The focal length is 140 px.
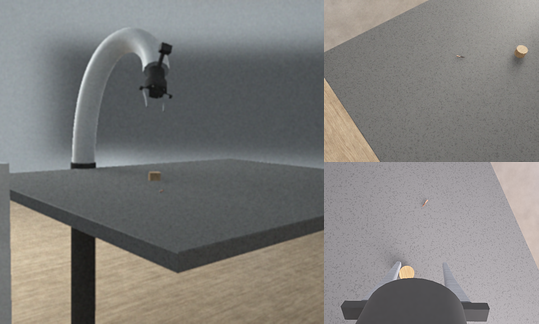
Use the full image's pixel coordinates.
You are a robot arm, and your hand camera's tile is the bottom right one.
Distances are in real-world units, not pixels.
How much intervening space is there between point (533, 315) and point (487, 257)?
214mm

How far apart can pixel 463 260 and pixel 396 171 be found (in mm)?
316

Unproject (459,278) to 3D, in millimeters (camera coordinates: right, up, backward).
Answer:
(76, -95, -381)

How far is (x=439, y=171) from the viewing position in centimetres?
43.6

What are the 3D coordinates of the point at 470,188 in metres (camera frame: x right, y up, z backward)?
(0.125, 0.174, -0.450)

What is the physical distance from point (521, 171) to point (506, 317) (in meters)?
0.61

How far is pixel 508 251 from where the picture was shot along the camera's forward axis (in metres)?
0.43

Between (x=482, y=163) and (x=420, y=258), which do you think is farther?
(x=482, y=163)

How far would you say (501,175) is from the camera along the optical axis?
727 millimetres

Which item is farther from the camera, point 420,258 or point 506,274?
point 506,274

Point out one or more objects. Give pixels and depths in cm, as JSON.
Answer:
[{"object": "cylinder", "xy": [406, 272], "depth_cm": 32.9}]

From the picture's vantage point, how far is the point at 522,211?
2.233 ft

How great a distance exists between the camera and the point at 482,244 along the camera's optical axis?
1.374 ft

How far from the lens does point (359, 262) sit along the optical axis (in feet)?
1.09

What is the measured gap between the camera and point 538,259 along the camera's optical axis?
68.0cm

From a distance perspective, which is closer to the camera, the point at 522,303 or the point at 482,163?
the point at 522,303

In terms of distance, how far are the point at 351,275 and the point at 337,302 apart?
59mm

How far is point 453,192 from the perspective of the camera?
1.415 ft
